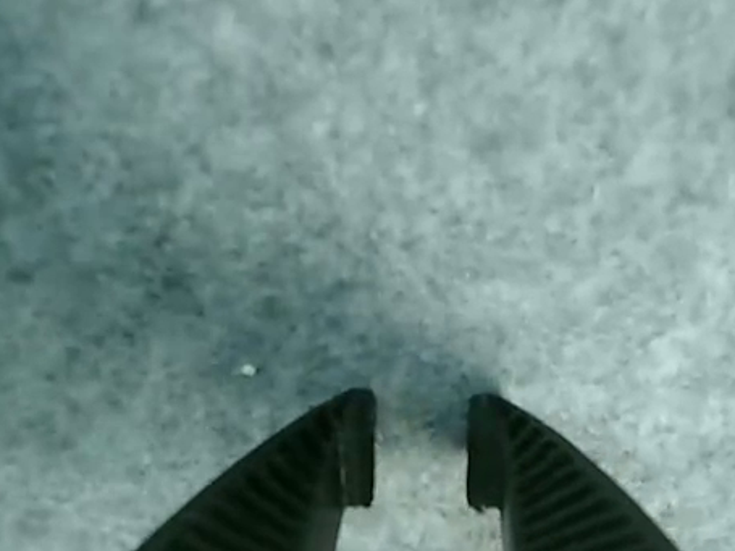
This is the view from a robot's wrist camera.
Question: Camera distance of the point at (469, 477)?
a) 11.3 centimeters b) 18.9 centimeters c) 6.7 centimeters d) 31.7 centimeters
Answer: a)

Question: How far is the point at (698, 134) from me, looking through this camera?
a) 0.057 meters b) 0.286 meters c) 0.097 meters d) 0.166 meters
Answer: c)

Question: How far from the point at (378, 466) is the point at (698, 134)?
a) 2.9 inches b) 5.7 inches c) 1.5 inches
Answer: a)

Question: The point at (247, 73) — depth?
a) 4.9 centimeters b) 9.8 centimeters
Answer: b)

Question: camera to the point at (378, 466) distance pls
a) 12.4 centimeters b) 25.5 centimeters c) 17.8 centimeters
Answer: a)

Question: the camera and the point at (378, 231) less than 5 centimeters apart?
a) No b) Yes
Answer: a)

